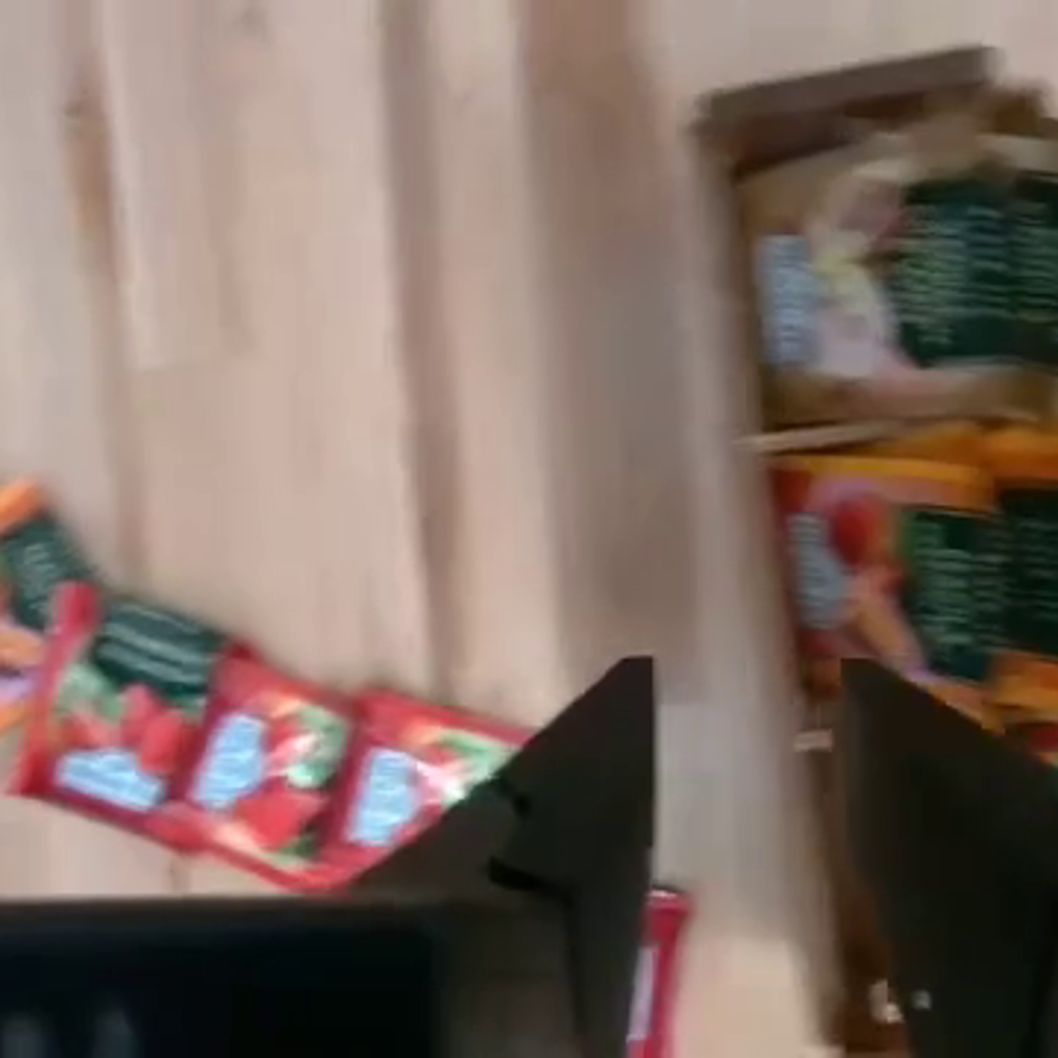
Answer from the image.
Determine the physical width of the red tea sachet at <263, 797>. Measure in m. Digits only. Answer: 0.047
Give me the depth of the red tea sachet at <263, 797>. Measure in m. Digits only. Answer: 0.301
